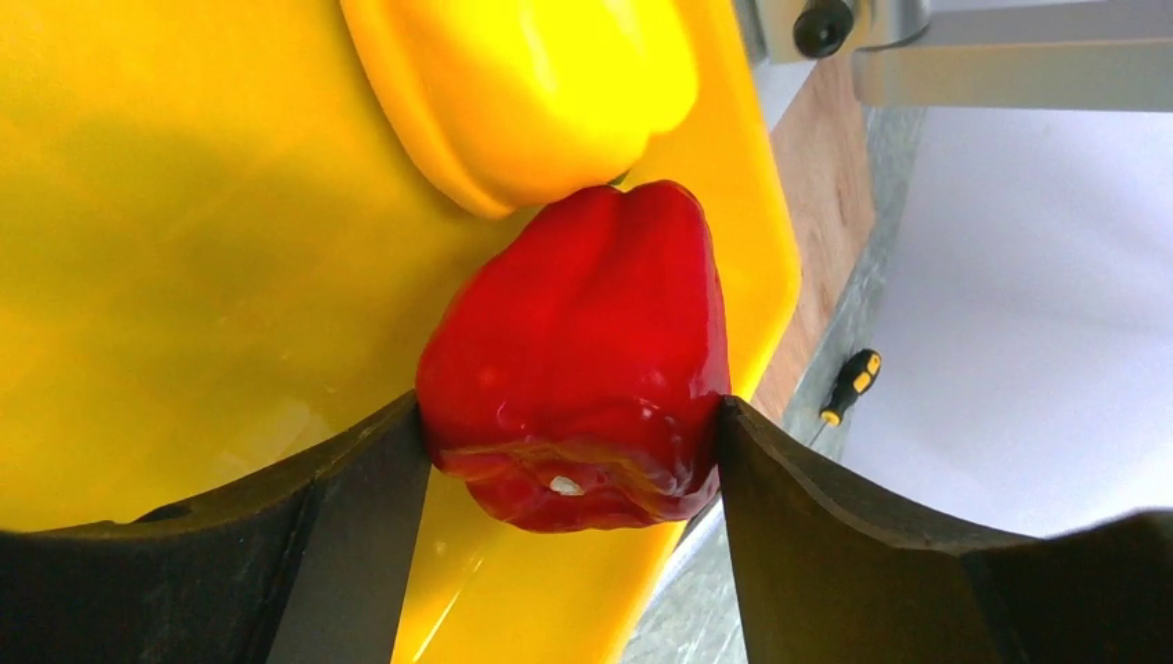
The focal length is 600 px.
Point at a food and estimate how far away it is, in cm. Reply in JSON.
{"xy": [531, 89], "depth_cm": 13.2}
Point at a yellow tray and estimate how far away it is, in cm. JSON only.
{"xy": [238, 252], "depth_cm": 14.1}
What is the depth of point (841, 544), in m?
0.070
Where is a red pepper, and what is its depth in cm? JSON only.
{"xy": [571, 379], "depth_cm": 12.1}
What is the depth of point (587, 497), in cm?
14.4
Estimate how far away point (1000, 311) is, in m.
0.530
